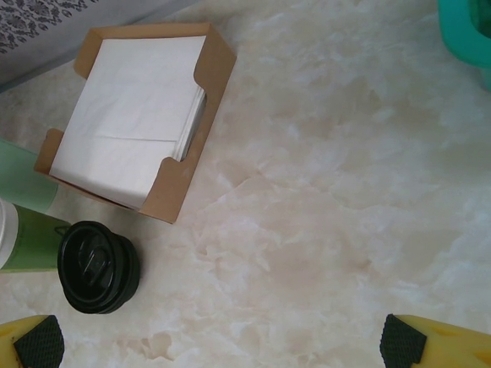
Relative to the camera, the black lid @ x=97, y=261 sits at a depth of thirty-six centimetres.
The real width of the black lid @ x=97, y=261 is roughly nine centimetres.
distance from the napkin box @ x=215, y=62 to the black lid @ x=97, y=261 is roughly twenty-five centimetres
